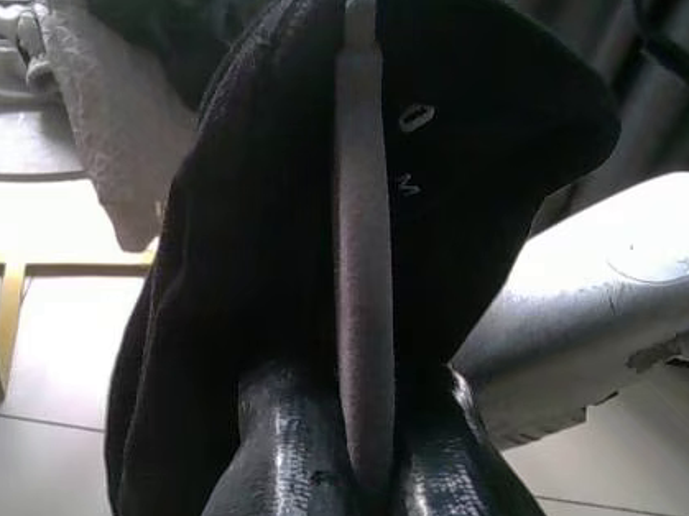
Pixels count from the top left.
Question: How far off is the spot at (119, 140) from whoever took this picture in meters? Roughly is fine. Return JSON.
Answer: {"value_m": 0.57}

Question: Which is the closer of the two, the spot at (513, 479) or the spot at (513, 227)? Return JSON.
Answer: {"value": "spot at (513, 479)"}

Question: Which is at less depth: the spot at (650, 503) or the spot at (147, 91)? Return JSON.
Answer: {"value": "spot at (147, 91)"}

Question: Checking: how far is the spot at (147, 91) from the spot at (119, 140) in meters? Roughly is fine. Return JSON.
Answer: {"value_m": 0.05}

Question: Out of the spot at (17, 23) and the spot at (387, 413), which is closer in? Return JSON.
Answer: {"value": "spot at (387, 413)"}

